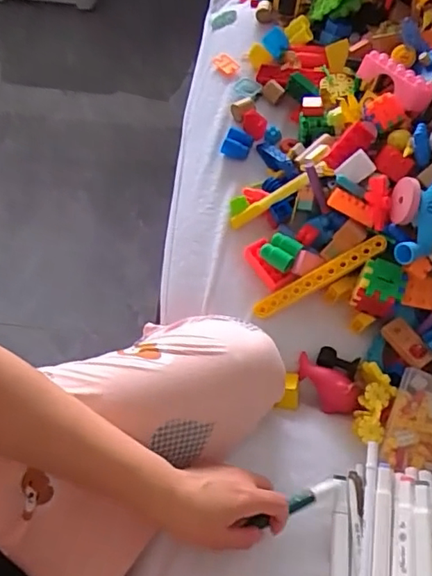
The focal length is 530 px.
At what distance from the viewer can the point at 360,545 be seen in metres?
0.539

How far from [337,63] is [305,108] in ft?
0.373

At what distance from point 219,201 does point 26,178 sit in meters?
0.865

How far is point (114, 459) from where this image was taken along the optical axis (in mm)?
472

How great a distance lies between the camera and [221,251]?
0.720m

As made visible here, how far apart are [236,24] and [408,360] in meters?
0.661

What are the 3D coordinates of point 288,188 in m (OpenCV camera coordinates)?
(0.096, -0.132, 0.698)

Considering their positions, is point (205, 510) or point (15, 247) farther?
point (15, 247)

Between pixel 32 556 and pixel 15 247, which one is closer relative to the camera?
pixel 32 556

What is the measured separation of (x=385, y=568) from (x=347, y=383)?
182 mm

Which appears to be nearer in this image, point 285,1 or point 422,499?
point 422,499

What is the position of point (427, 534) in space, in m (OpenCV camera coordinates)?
(0.196, 0.227, 0.515)

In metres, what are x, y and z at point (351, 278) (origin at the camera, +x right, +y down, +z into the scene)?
(0.167, -0.012, 0.660)

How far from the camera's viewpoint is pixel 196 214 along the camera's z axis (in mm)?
744

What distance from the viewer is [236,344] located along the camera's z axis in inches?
22.56

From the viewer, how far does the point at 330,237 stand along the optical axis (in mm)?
681

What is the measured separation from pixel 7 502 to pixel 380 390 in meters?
0.399

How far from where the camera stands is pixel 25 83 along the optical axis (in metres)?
1.693

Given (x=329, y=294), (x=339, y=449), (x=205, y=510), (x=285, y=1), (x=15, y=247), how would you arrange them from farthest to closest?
(x=15, y=247)
(x=285, y=1)
(x=329, y=294)
(x=339, y=449)
(x=205, y=510)

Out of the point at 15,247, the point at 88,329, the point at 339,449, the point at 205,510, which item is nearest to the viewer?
the point at 205,510

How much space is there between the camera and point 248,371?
22.26 inches

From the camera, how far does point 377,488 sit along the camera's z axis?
21.80 inches

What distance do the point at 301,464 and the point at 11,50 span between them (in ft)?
5.140
